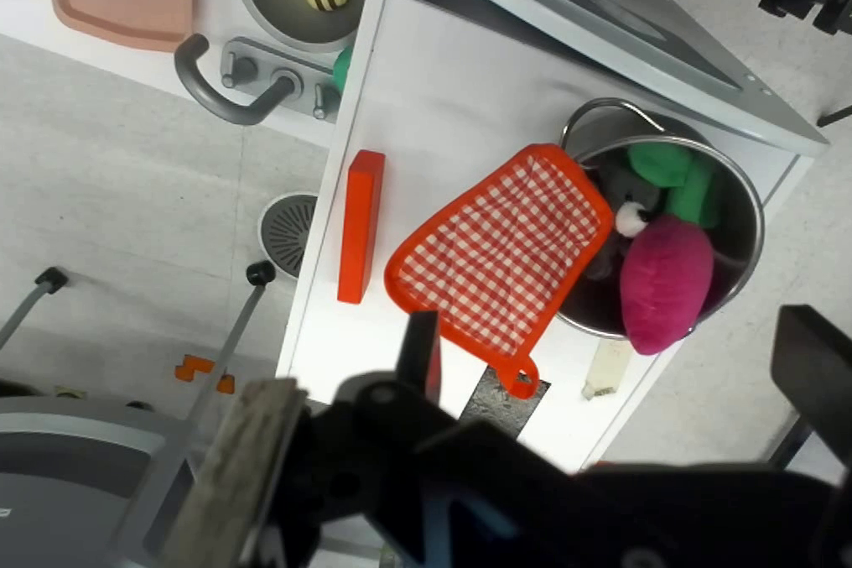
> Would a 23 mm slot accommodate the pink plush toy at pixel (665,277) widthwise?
No
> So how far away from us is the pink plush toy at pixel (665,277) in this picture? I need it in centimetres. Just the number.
30.8
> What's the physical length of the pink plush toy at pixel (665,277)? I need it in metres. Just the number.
0.071
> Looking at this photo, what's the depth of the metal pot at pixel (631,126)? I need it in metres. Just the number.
0.307
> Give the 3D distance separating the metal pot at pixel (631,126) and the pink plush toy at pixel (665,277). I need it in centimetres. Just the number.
7.7
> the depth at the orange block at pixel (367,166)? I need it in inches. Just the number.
13.4
